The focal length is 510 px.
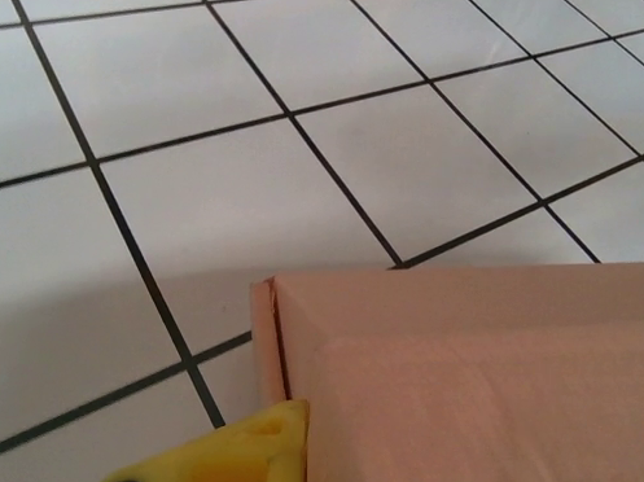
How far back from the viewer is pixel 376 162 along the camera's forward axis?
26.0cm

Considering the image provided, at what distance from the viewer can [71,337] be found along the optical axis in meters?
0.173

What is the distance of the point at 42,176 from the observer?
20.6 cm

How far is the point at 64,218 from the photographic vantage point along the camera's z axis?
0.198 meters

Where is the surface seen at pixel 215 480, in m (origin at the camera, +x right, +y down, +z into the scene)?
(-0.015, 0.034, 0.072)

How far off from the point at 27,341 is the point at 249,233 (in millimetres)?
91

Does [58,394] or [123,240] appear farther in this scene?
[123,240]

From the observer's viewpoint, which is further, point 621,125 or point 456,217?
point 621,125

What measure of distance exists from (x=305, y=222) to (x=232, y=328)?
0.200 ft

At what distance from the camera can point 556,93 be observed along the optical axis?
0.340 meters

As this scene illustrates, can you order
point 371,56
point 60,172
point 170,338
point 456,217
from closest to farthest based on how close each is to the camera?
point 170,338
point 60,172
point 456,217
point 371,56

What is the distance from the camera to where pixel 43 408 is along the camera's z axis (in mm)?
158

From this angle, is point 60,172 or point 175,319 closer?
point 175,319

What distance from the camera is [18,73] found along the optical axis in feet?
0.769

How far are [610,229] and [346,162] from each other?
0.482ft

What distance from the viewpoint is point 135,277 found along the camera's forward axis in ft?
0.629

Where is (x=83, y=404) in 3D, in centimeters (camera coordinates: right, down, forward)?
(-7.7, 5.3, 16.2)

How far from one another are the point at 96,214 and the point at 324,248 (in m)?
0.095

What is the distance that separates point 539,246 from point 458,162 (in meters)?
0.060

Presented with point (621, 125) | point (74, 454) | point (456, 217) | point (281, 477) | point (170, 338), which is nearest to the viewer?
point (281, 477)

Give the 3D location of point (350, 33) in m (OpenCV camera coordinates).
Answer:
(0.018, -0.130, 0.321)

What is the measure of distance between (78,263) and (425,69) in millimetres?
233

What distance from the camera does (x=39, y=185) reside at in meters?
0.203
